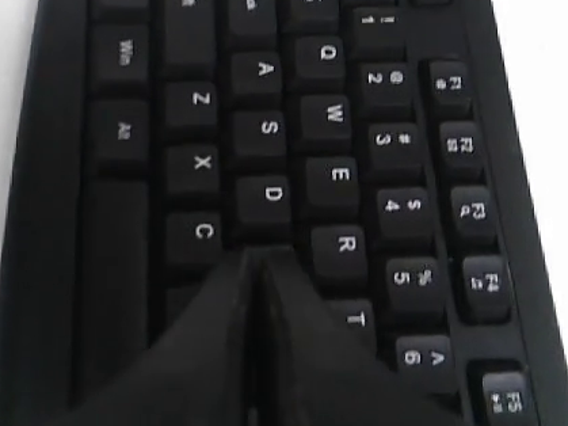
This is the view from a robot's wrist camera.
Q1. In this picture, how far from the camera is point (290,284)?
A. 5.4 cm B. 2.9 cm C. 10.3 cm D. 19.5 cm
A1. C

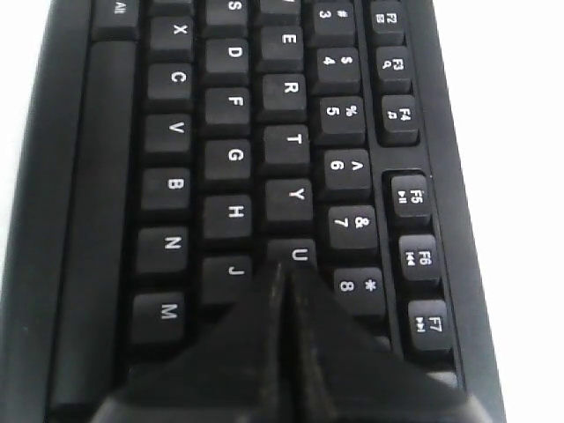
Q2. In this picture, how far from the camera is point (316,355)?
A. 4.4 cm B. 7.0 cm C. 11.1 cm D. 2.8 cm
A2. B

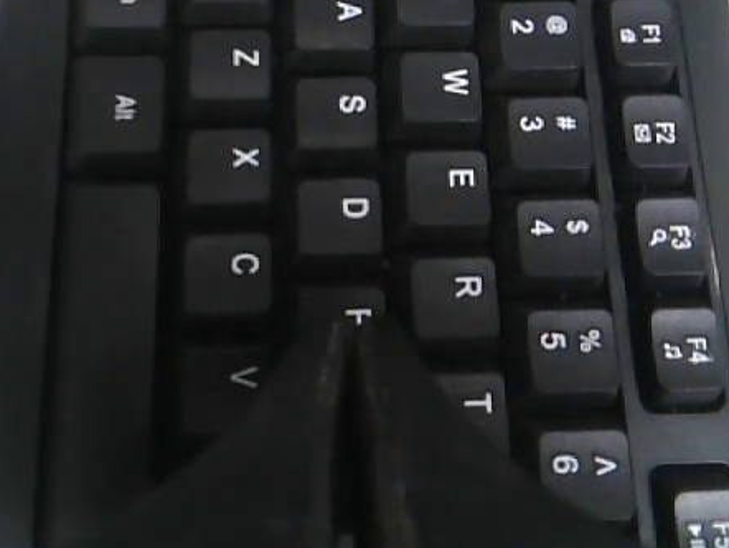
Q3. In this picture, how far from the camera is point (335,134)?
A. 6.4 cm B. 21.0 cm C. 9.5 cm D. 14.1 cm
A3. D

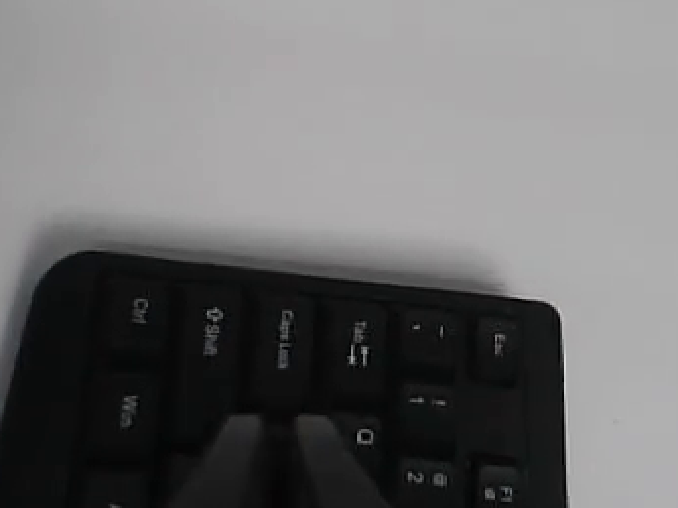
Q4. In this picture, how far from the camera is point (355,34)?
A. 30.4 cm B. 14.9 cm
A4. A

